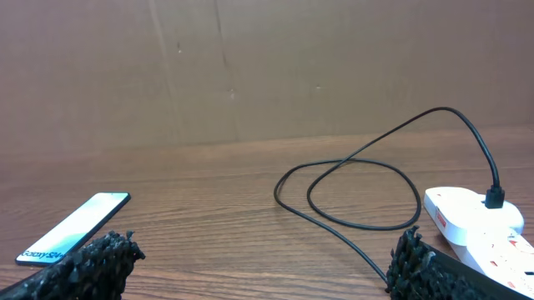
### lateral delta fingertips to the phone
Give it in cm. Tell me briefly.
Roughly 28.8 cm to the left.

### would 10 cm of forward travel leave the gripper short of the phone
Yes

